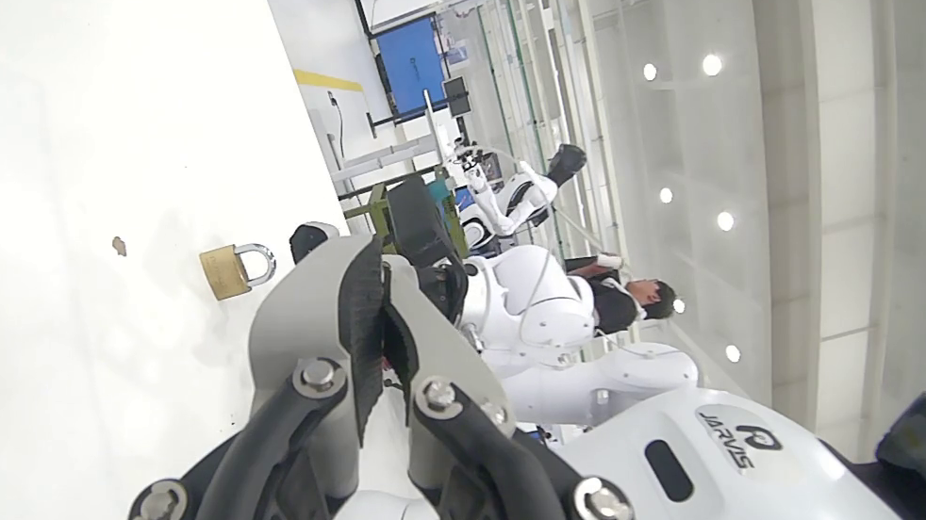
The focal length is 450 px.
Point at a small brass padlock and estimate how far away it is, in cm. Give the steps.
Position in the image: (225, 272)
Opposite edges: (232, 245), (248, 290)
Size in pixels = √((248 − 232)² + (290 − 245)²) = 48 px
Actual size ≈ 4.2 cm
Distance = focal length × actual size ÷ size in pixels = 450 × 4.2 ÷ 48 = 39.4 cm
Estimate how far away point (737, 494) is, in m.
0.33
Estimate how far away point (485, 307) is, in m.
0.40
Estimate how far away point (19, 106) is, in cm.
25.5
